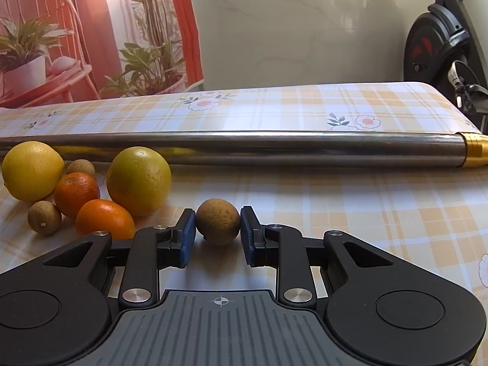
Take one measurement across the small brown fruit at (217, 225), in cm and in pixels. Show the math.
Real span ≈ 2.5 cm
Opposite edges: (217, 198), (217, 246)
Span in the image = 246 − 198 = 48 px
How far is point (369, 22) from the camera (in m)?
1.02
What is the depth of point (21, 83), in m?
0.63
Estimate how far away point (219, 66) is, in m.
1.28
